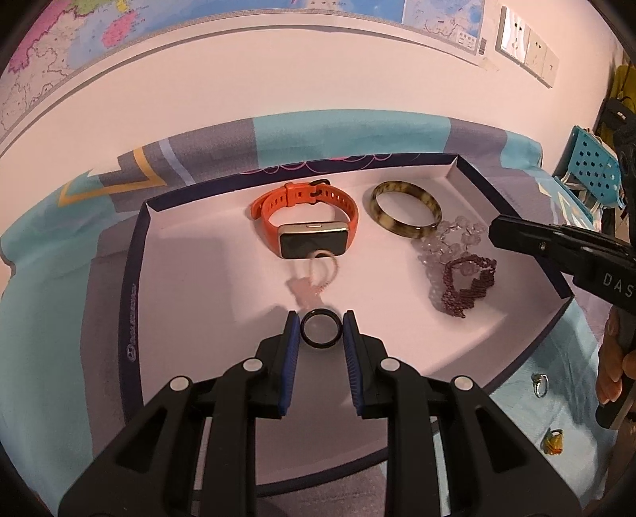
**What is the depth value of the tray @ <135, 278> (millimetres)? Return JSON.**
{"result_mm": 116}

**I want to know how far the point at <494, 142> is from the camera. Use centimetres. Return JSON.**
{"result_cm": 30.5}

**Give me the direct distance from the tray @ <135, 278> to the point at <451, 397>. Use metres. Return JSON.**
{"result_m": 0.166}

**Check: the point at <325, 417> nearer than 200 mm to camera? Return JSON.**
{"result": true}

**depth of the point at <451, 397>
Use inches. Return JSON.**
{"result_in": 2.4}

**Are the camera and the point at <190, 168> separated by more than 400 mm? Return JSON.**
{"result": false}

